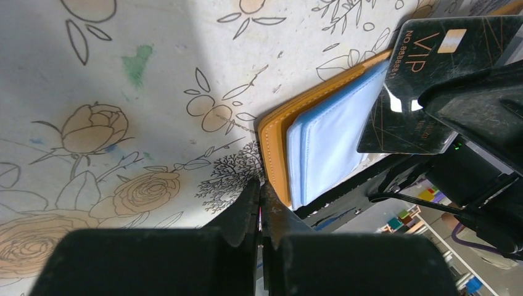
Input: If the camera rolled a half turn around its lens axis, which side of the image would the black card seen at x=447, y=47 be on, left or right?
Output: Left
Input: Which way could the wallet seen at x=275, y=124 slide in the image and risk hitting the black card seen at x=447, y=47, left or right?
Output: Right
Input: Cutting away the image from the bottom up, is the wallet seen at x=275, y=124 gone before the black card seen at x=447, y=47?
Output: Yes
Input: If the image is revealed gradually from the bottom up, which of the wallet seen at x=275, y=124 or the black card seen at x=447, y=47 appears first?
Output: The wallet
